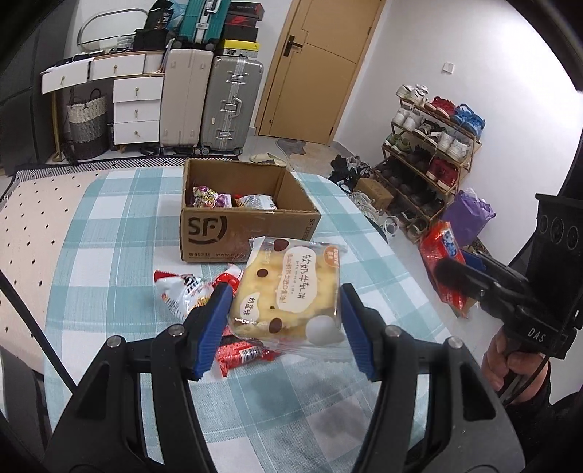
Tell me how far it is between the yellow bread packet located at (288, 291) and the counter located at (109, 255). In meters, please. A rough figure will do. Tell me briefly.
Approximately 0.4 m.
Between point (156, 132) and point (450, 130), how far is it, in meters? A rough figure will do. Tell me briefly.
Best guess: 2.8 m.
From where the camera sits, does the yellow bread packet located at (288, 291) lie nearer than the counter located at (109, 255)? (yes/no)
yes
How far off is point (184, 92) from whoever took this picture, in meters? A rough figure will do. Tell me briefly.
Roughly 1.5 m from the viewpoint.
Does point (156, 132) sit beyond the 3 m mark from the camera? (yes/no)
no
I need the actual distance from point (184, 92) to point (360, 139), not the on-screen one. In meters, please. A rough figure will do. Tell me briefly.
Roughly 2.5 m.
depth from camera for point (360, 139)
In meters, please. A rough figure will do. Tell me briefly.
Maybe 3.0 m.
